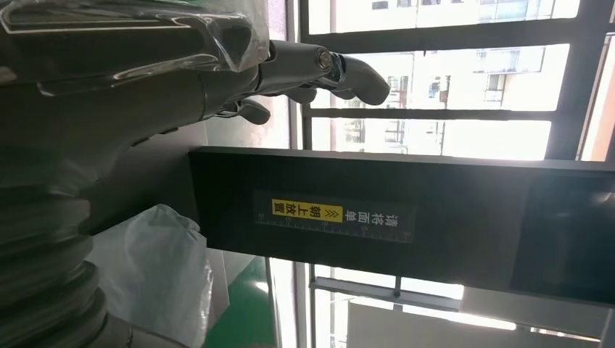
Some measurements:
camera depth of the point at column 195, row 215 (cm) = 31.6
